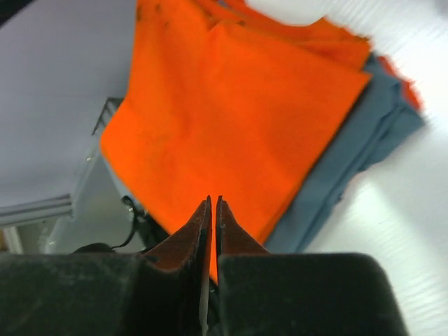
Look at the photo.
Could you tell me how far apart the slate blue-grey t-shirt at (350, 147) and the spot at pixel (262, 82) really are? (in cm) About 7.9 cm.
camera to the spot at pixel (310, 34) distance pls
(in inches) Close to 8.1 in.
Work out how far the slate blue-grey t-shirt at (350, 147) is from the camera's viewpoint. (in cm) It's roughly 18.3 cm from the lens.
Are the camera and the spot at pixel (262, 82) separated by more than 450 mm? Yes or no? No.
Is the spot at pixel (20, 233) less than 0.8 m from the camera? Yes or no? No.
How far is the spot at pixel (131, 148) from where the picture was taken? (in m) Somewhere near 0.301 m.
